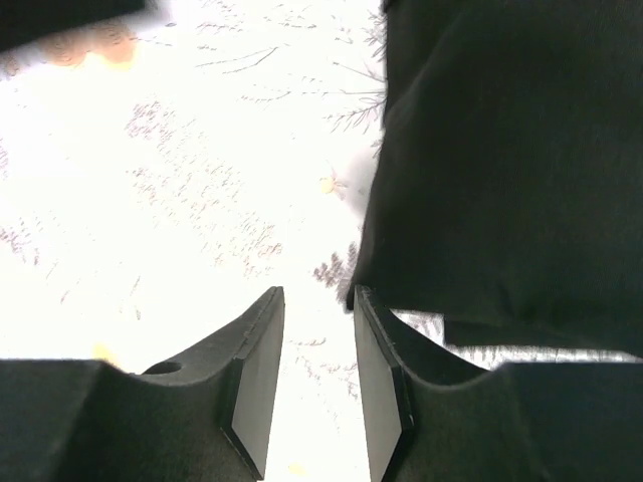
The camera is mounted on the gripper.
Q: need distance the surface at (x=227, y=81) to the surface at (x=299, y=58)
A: Straight-line distance, the surface at (x=227, y=81) to the surface at (x=299, y=58): 42 millimetres.
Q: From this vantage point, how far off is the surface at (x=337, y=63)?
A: In camera coordinates, the surface at (x=337, y=63) has a depth of 182 millimetres.
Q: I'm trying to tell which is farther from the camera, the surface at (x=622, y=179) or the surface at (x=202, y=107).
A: Depth comparison of the surface at (x=622, y=179) and the surface at (x=202, y=107): the farther is the surface at (x=202, y=107).
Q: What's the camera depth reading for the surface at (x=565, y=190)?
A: Along the camera's viewing axis, the surface at (x=565, y=190) is 153 millimetres out.
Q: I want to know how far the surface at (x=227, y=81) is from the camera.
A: Judging by eye, the surface at (x=227, y=81) is 204 millimetres from the camera.
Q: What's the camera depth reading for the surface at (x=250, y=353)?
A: The surface at (x=250, y=353) lies at roughly 84 millimetres from the camera.
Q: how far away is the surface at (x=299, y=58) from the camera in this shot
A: Along the camera's viewing axis, the surface at (x=299, y=58) is 187 millimetres out.
